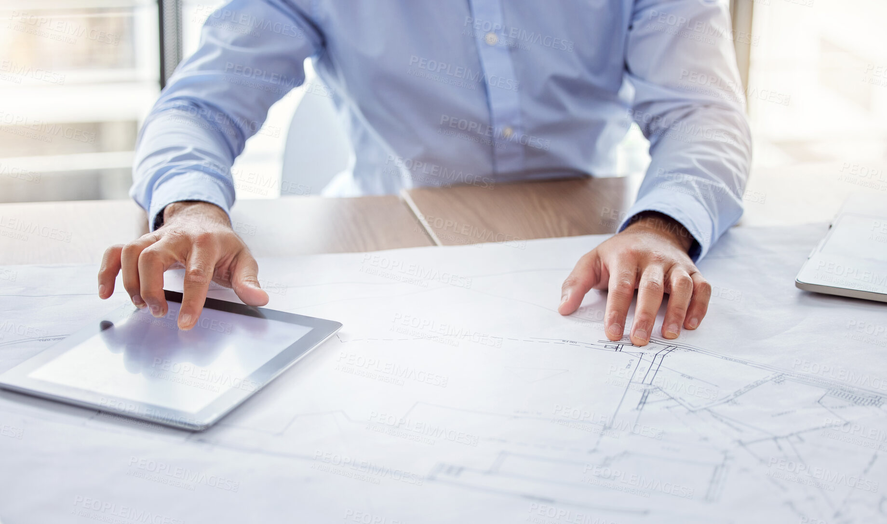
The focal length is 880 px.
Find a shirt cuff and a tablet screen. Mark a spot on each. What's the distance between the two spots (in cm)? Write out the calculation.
Shirt cuff: pixel (680, 215), depth ≈ 89.2 cm
Tablet screen: pixel (172, 358), depth ≈ 69.3 cm
Difference in the image plane ≈ 47.1 cm
Depth difference = 89.2 - 69.3 = 19.9 cm
Total distance = √(difference in the image plane² + depth difference²) = √(47.1² + 19.9²) = 51.1 cm
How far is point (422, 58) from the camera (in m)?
1.205
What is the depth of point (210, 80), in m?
1.104
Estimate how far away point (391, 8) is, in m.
1.169
